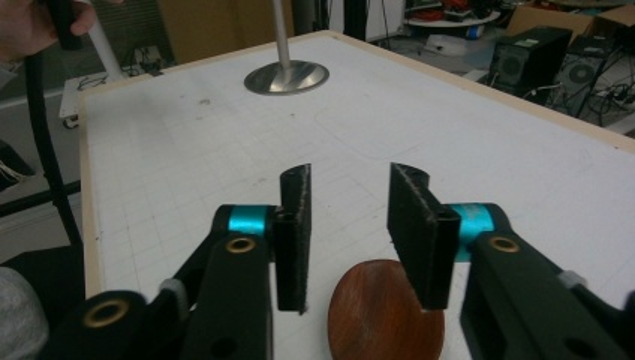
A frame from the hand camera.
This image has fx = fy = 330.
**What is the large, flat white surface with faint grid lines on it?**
A tabletop

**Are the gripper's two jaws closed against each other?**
No, there is an open gap between the two jaws.

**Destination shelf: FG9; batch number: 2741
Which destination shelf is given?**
FG9

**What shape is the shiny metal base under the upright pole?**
The metal base is round and flat, like a disc.

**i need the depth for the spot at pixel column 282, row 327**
It's 22.1 cm away.

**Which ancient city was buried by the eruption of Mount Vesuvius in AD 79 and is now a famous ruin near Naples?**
The city was Pompeii.

